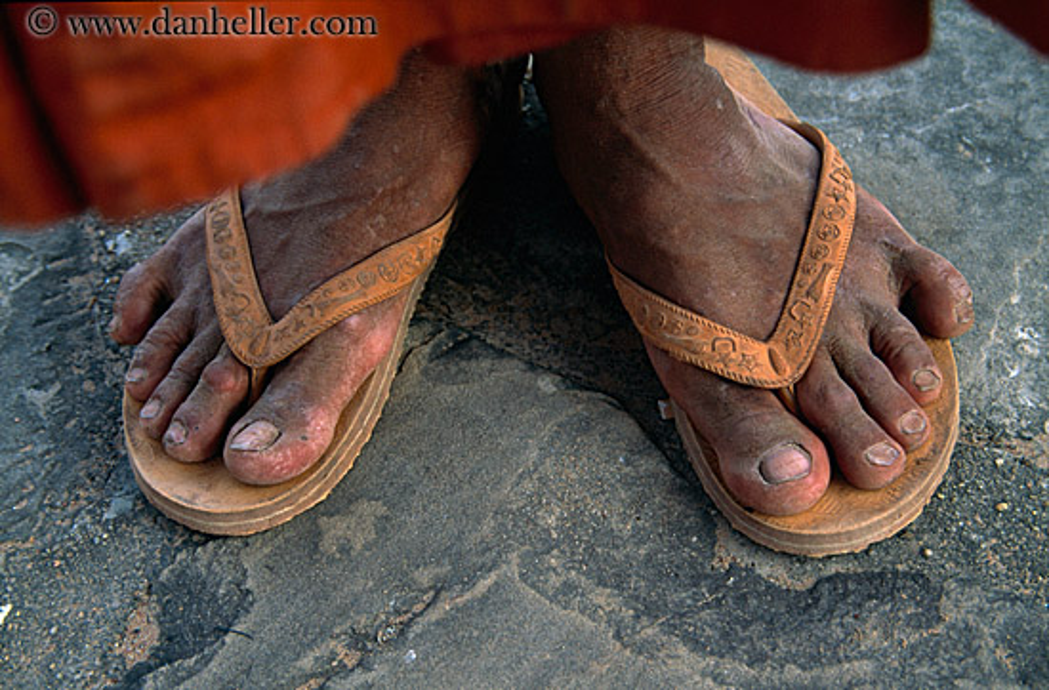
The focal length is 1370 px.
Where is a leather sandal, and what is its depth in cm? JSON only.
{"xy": [792, 359], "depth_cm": 49.6}
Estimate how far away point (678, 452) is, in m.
0.525
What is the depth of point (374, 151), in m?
0.511
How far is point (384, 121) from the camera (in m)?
0.510
